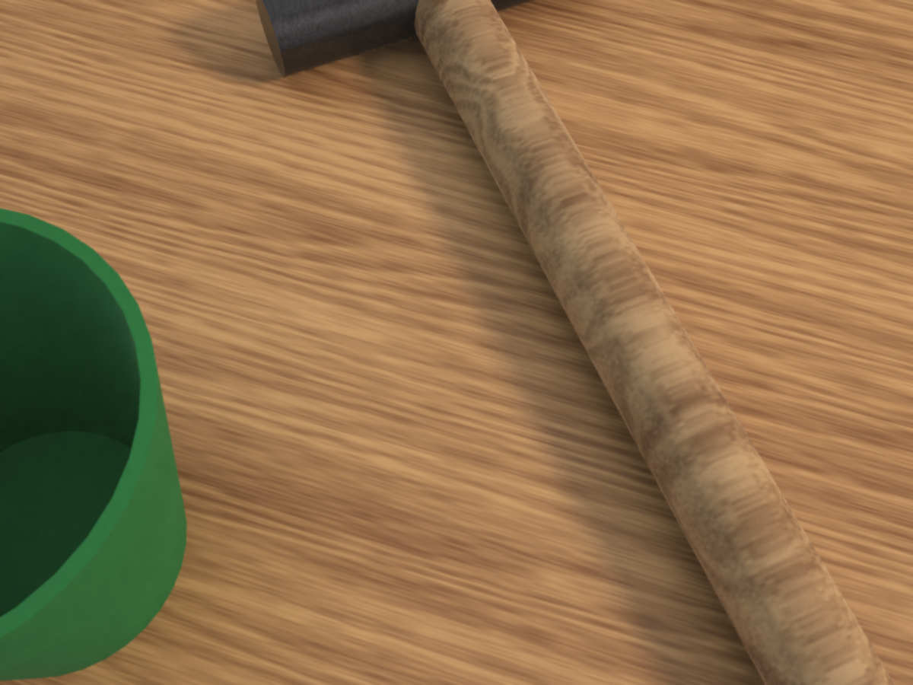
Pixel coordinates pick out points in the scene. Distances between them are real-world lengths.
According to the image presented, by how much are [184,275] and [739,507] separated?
0.533ft

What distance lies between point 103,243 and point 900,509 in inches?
9.03

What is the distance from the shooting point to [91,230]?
28.7cm

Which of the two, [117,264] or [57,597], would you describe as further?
[117,264]

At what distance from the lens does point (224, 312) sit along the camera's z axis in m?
0.276

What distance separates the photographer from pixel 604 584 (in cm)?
24.3

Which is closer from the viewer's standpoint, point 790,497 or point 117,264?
point 790,497

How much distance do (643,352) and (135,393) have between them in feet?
0.394

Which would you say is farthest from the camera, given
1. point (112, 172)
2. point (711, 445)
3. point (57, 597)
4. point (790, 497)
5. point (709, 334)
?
point (112, 172)

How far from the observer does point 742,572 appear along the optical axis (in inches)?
8.76

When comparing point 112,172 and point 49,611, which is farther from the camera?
point 112,172

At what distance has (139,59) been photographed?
31.6 centimetres

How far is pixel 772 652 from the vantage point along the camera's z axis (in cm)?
21.7

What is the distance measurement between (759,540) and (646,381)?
0.046 meters

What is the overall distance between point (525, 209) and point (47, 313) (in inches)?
4.92

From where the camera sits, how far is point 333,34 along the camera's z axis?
0.298 meters

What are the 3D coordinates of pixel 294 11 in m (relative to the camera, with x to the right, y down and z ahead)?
(-0.048, -0.098, 0.293)

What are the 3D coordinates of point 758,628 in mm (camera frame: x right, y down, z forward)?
(67, 64, 219)

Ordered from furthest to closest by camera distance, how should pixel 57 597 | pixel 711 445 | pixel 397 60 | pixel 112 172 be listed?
1. pixel 397 60
2. pixel 112 172
3. pixel 711 445
4. pixel 57 597

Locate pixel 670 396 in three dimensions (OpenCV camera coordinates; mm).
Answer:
(52, 13, 239)

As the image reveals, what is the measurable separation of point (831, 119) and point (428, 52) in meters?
0.128

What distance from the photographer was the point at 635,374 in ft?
0.799

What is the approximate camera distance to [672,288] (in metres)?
0.281
